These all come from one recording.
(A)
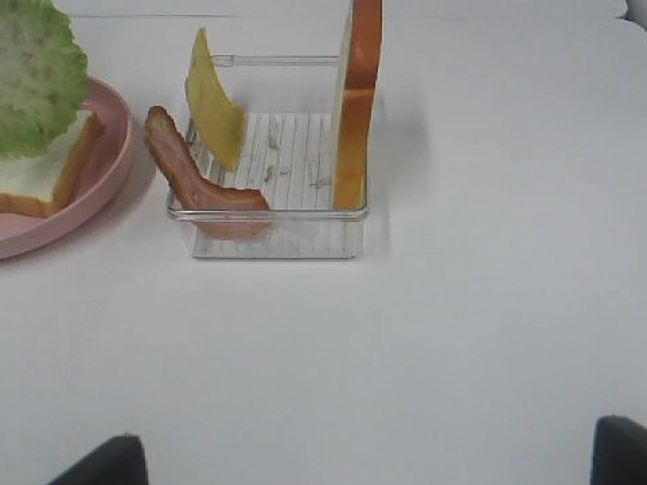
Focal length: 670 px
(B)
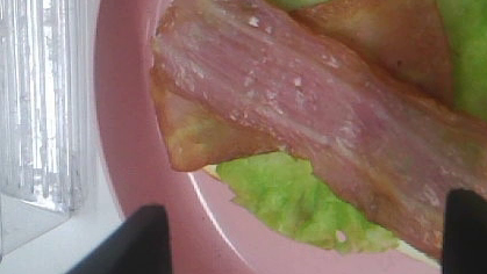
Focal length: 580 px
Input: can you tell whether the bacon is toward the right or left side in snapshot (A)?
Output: Left.
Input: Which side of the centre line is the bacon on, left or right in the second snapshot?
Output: Right.
